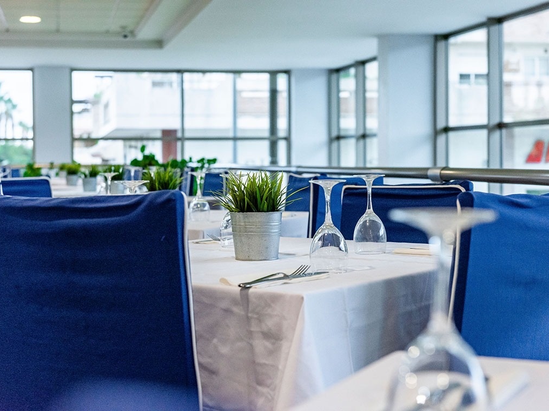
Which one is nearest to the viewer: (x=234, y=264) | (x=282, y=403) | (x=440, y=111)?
(x=282, y=403)

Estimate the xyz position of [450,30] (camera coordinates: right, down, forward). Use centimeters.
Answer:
(226, -225, 937)

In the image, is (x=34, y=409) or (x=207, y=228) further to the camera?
(x=207, y=228)

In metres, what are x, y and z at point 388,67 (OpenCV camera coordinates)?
(1.51, -1.83, 9.67)

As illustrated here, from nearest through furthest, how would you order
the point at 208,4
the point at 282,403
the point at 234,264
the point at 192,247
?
1. the point at 282,403
2. the point at 234,264
3. the point at 192,247
4. the point at 208,4

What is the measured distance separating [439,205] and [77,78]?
11.2 meters

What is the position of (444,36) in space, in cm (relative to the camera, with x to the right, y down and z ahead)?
(227, -225, 973)

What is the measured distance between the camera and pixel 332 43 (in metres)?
10.3

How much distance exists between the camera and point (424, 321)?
1600mm

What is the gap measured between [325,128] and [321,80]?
86 cm

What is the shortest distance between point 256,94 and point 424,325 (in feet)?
39.0

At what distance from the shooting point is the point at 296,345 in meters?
1.28

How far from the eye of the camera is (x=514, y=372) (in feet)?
2.50

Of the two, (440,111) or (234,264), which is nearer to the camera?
(234,264)

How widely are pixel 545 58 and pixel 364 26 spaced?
2267 mm

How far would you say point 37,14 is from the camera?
9255mm

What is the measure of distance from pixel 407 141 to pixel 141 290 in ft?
29.3

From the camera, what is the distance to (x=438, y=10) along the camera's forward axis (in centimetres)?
815

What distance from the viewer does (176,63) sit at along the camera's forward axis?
478 inches

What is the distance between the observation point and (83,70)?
494 inches

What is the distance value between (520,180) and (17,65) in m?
11.0

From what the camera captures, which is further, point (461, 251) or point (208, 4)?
point (208, 4)

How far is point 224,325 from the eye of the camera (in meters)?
1.44
